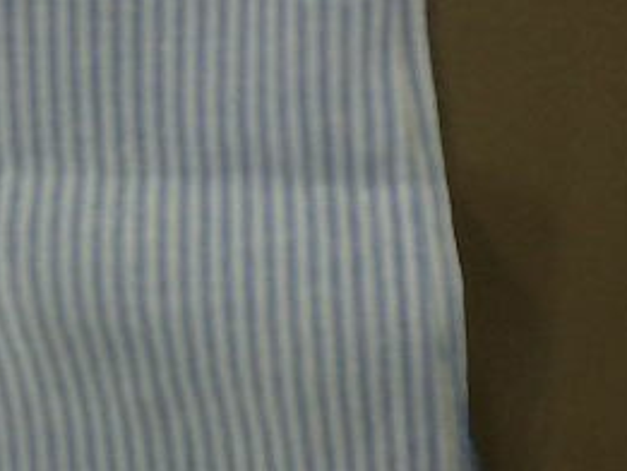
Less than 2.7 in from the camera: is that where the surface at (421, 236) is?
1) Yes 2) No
2) No
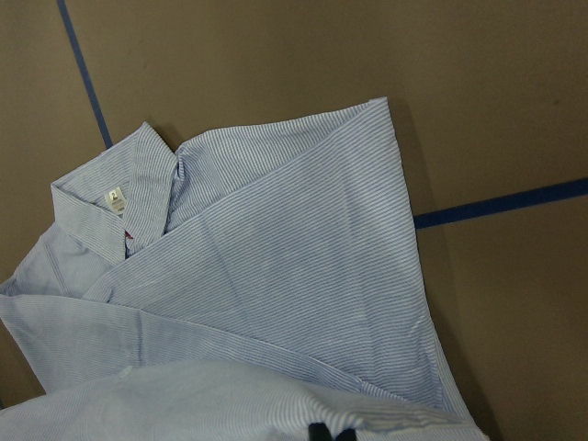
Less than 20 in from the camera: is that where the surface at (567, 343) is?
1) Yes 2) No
1) Yes
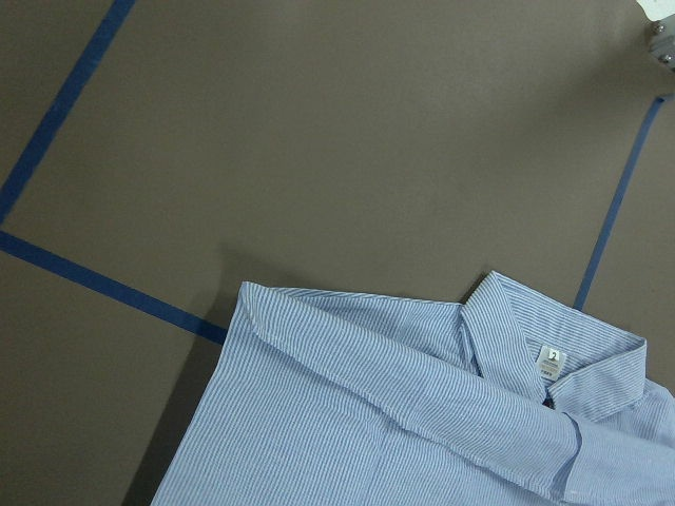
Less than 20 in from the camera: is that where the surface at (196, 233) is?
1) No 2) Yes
2) Yes
